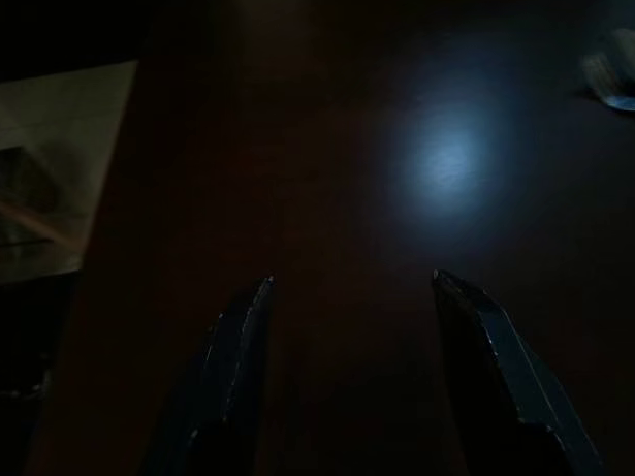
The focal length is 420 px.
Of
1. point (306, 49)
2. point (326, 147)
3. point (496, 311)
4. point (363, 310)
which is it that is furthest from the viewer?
point (306, 49)

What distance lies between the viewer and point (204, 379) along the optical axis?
0.237 feet

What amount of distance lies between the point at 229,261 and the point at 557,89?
0.252 m

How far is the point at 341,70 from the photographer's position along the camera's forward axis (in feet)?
1.129

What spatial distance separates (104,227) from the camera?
0.267m

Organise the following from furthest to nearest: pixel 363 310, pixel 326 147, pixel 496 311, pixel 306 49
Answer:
1. pixel 306 49
2. pixel 326 147
3. pixel 363 310
4. pixel 496 311

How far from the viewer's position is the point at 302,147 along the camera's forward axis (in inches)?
11.43

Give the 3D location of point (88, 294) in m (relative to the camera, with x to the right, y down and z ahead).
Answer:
(-0.128, 0.032, 0.235)

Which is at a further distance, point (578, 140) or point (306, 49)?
point (306, 49)

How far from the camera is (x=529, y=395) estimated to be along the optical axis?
0.225ft

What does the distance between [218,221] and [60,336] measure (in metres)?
0.103

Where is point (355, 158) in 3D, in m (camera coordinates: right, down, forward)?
(0.025, -0.052, 0.276)

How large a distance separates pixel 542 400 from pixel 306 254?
6.67 inches

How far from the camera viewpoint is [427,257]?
219 mm

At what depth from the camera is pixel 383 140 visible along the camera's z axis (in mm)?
283

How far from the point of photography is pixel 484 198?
0.778 ft

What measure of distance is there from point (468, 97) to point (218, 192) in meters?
0.188

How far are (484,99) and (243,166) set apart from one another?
17.6 cm

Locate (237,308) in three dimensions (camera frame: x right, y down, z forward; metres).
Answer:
(-0.017, 0.015, 0.091)

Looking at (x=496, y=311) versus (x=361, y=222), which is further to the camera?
(x=361, y=222)

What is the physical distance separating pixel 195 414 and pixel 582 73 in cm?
34.5

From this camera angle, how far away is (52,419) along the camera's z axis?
0.629 feet

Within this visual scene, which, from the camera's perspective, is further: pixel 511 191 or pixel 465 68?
pixel 465 68
